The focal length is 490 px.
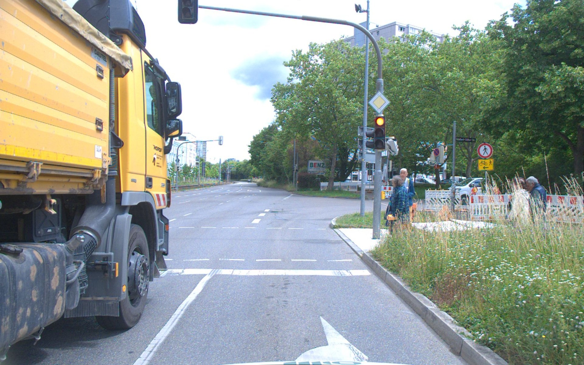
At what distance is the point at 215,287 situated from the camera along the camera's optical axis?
7.17 m

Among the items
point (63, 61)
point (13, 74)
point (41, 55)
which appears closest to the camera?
point (13, 74)

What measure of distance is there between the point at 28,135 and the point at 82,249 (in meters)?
1.41

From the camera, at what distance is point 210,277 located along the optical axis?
7.88m

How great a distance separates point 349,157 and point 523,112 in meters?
40.0

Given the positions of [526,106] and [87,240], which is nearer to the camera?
[87,240]

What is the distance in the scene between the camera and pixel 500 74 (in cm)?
2033

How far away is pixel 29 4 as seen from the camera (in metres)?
2.71

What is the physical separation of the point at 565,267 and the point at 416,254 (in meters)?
2.20

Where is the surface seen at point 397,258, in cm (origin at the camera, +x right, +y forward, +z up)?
(161, 784, -120)

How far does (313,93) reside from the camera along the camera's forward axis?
50.7m

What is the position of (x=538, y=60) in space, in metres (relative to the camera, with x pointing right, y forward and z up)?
(9.65, 19.59, 4.50)

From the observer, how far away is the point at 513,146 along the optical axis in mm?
25234

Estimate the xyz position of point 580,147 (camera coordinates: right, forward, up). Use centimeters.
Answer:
(1174, 2034, 126)

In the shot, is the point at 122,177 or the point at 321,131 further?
the point at 321,131

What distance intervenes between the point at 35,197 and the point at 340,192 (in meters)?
46.4

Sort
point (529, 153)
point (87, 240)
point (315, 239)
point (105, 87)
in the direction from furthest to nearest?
point (529, 153), point (315, 239), point (87, 240), point (105, 87)

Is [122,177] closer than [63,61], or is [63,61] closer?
[63,61]

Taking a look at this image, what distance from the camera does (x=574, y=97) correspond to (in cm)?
1710

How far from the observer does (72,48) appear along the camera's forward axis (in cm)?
326

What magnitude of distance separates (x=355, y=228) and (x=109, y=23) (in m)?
12.0

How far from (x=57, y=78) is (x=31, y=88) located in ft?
1.13

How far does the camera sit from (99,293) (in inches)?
175
